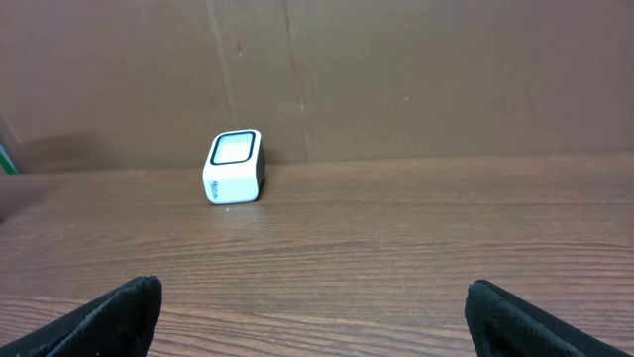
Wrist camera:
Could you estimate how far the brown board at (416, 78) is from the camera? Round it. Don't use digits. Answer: Fifty-five centimetres.
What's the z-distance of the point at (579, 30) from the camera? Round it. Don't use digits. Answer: Forty-seven centimetres.
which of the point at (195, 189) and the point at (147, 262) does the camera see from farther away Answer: The point at (195, 189).
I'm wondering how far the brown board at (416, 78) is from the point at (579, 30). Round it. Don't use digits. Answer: Twenty-three centimetres.
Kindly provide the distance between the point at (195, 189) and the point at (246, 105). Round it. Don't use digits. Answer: Nineteen centimetres.
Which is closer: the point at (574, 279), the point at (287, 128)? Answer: The point at (574, 279).
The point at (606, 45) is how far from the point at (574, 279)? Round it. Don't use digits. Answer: Thirty-eight centimetres.
